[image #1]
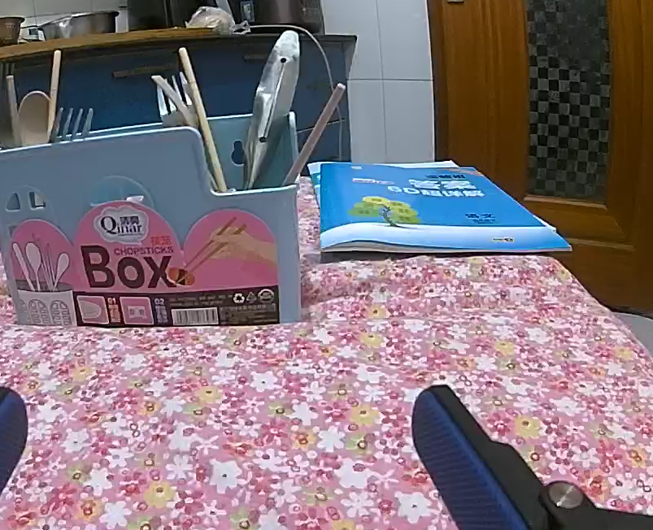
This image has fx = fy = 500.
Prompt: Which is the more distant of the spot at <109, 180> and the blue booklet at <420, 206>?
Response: The blue booklet at <420, 206>

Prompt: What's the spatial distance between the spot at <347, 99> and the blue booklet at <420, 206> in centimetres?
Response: Around 126.7cm

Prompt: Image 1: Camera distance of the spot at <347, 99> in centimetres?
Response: Around 160.2cm

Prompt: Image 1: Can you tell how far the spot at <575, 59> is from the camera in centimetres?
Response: Around 118.0cm

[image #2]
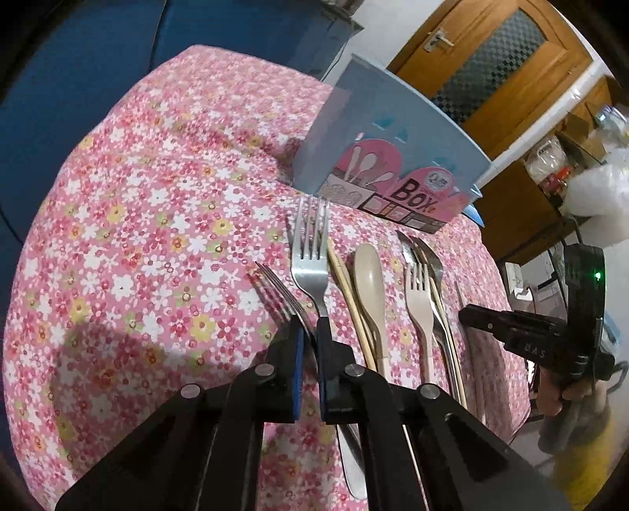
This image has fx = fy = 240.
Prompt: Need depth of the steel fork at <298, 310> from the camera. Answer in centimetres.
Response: Around 12.9cm

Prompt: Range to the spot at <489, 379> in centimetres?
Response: Around 19.4cm

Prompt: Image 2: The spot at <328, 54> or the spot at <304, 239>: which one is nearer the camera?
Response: The spot at <304, 239>

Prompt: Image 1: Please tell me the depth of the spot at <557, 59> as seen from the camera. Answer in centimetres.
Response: Around 120.3cm

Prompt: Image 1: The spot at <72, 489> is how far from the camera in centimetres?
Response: Around 15.7cm

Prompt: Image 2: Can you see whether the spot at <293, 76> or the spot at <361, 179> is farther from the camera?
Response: The spot at <293, 76>

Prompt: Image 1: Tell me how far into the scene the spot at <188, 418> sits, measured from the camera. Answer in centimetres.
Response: Around 19.5cm

